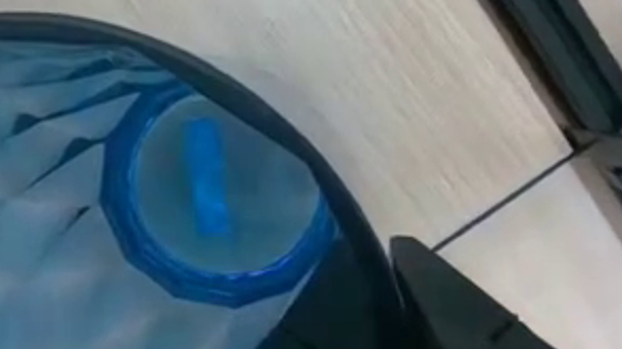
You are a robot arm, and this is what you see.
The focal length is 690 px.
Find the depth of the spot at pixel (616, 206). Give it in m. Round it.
roughly 0.26 meters

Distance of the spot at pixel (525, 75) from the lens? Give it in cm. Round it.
roughly 23 centimeters

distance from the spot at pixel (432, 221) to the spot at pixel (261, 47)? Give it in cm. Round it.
roughly 8 centimeters

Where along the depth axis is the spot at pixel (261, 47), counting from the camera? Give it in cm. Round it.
roughly 22 centimeters

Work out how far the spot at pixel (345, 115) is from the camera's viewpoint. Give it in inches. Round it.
roughly 9 inches

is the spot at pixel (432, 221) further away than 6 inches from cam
yes

